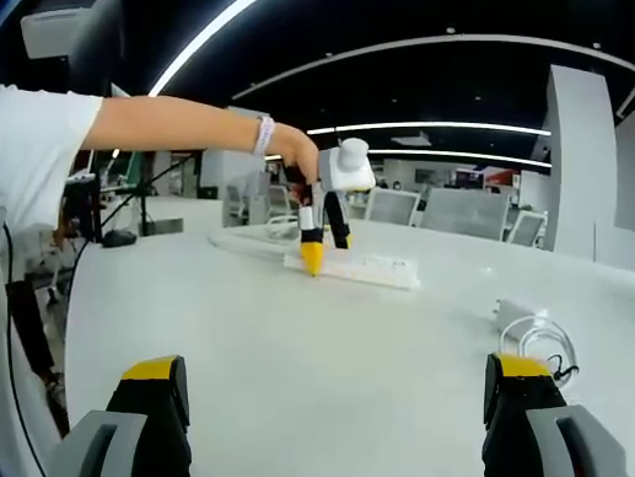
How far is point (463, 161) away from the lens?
4.548 meters

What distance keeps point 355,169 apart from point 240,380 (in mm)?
314

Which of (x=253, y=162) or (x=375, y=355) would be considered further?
(x=253, y=162)

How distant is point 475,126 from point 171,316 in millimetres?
5238

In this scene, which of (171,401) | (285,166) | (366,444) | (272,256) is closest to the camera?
(171,401)

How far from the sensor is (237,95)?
4.250 m

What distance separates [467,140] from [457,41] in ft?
10.170

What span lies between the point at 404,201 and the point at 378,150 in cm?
396.3

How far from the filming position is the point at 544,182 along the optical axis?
3689 mm

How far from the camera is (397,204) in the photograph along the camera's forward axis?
6.501ft

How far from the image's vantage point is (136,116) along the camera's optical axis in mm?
259

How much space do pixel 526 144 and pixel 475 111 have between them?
1.539m

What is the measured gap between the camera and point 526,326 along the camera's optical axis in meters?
0.175

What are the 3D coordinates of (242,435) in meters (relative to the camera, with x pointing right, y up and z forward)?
(-0.044, -0.108, 0.109)

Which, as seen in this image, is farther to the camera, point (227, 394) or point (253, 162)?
point (253, 162)

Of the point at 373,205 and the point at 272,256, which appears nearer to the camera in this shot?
the point at 272,256

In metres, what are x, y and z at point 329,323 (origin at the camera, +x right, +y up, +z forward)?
(0.011, -0.084, 0.247)

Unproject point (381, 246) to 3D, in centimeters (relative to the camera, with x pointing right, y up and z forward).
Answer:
(15.6, -1.9, 62.4)

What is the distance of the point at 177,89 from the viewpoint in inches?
147.11

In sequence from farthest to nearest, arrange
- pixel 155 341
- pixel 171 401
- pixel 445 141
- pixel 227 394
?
pixel 445 141 → pixel 155 341 → pixel 227 394 → pixel 171 401

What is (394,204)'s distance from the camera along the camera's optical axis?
197.7 centimetres

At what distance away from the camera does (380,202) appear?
76.76 inches

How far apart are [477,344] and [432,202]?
120.8 cm
